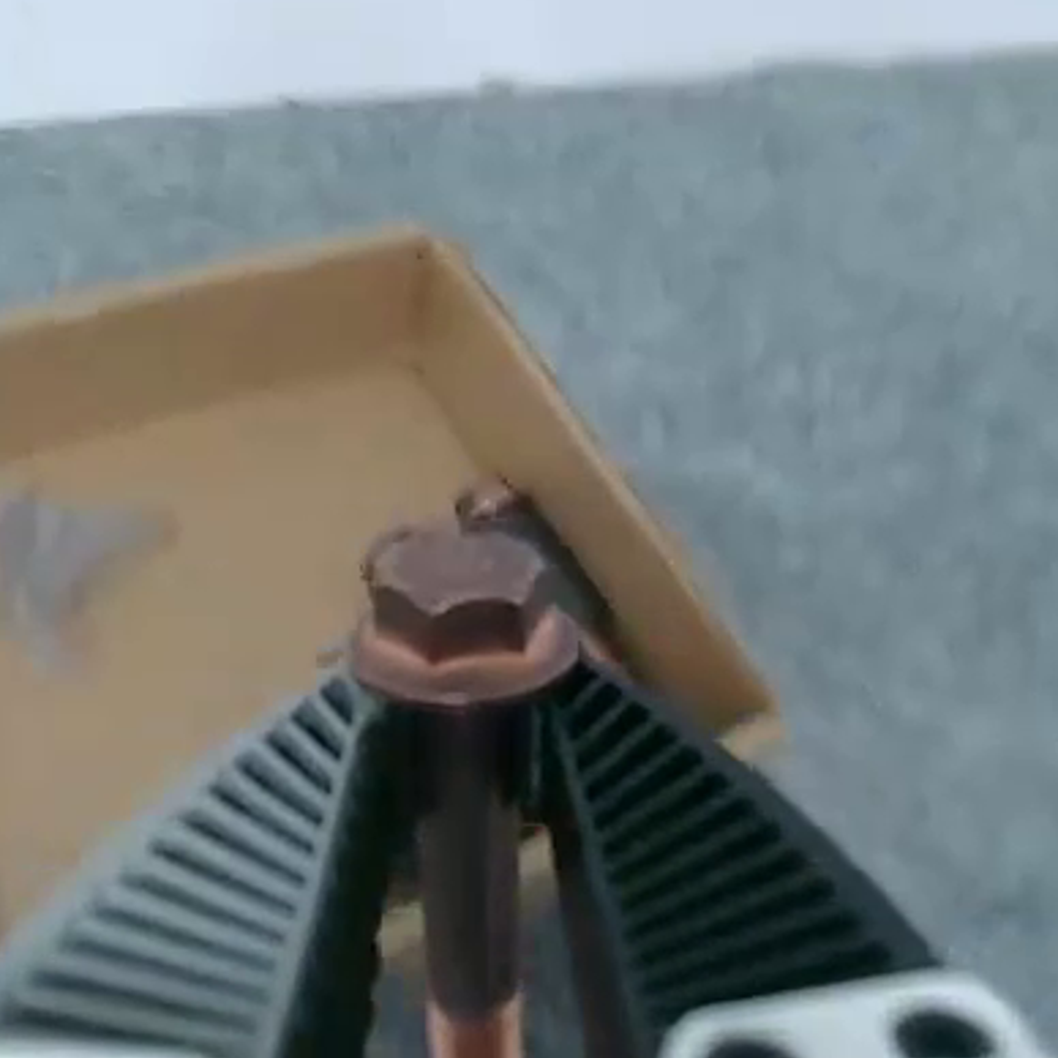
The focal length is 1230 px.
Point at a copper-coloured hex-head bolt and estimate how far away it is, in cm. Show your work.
Position in the image: (459, 628)
Edges: (464, 530), (464, 702)
Size in the image = 702 - 530 = 172 px
True size: about 1.7 cm
Depth = focal length * true size / size in the image = 1230 * 1.7 / 172 = 12.2 cm
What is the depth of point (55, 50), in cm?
41.4
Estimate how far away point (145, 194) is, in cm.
41.2
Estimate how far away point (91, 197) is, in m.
0.410
